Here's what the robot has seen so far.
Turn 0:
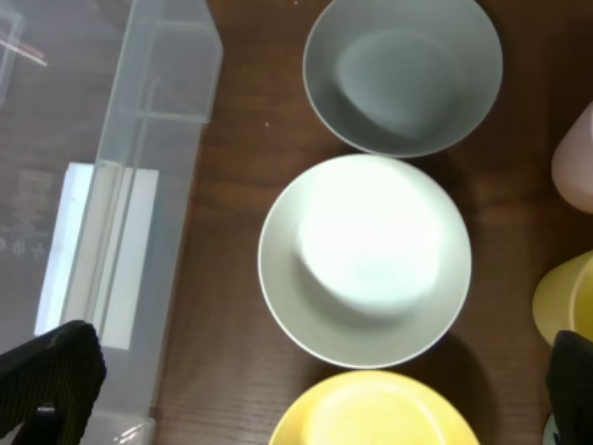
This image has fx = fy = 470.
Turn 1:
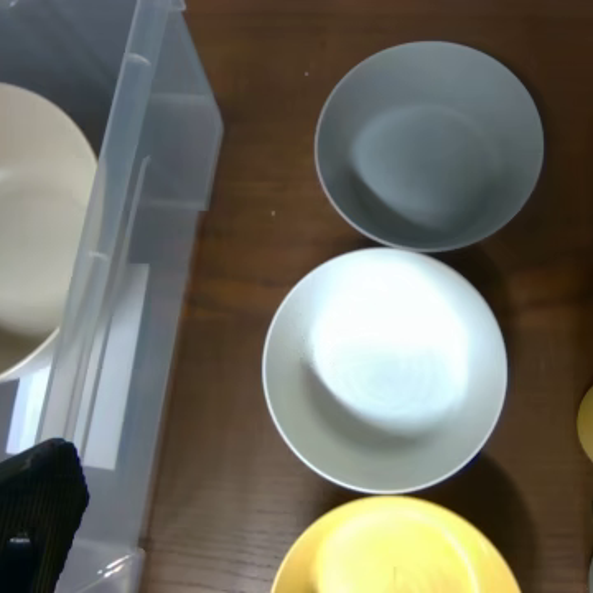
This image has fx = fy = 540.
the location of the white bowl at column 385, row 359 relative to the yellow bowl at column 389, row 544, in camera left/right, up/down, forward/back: 0.000 meters left, 0.097 meters up and 0.018 meters forward
